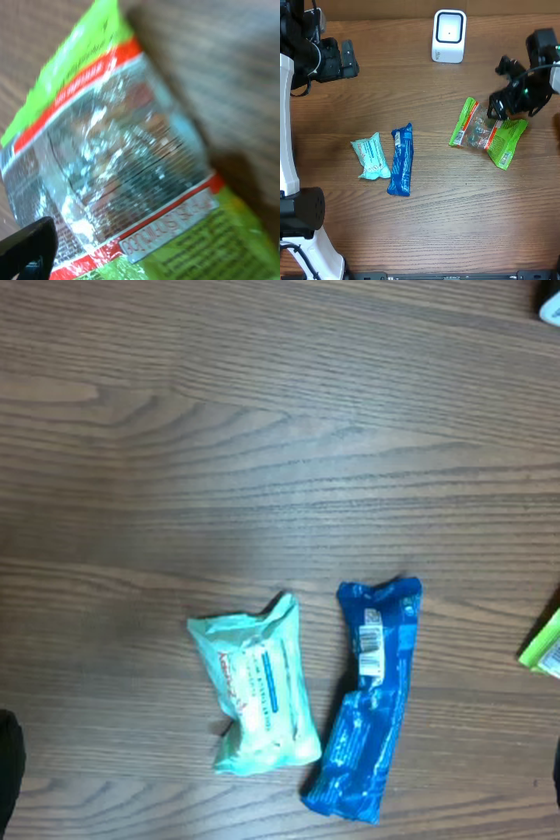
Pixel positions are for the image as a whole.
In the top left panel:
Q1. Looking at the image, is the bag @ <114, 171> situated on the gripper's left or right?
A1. The answer is left.

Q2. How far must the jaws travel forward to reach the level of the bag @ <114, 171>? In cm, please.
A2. Approx. 3.2 centimeters.

